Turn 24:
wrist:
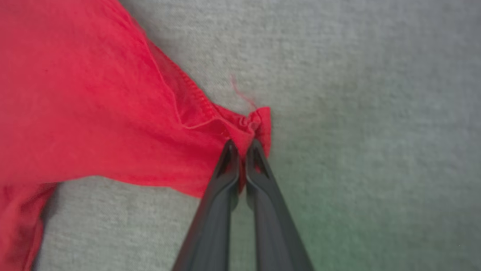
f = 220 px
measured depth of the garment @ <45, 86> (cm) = 11.1
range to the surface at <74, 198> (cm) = 11.3
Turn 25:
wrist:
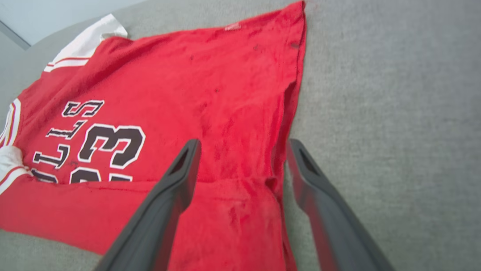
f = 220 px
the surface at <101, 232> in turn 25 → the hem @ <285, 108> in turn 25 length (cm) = 18.3
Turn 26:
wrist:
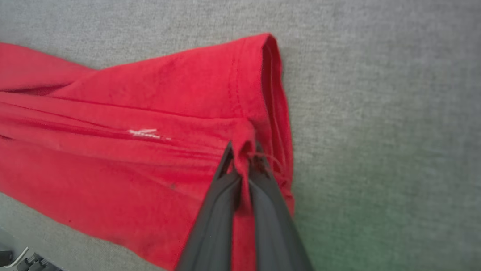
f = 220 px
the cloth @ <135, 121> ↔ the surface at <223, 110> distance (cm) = 5.7
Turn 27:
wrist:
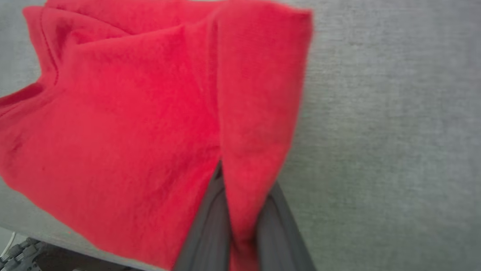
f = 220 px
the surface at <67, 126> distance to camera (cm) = 16.5
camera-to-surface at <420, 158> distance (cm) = 12.1
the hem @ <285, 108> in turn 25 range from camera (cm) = 17.5
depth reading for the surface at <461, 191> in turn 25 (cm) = 12.5
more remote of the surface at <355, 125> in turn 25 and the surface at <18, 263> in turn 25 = surface at <18, 263> in turn 25
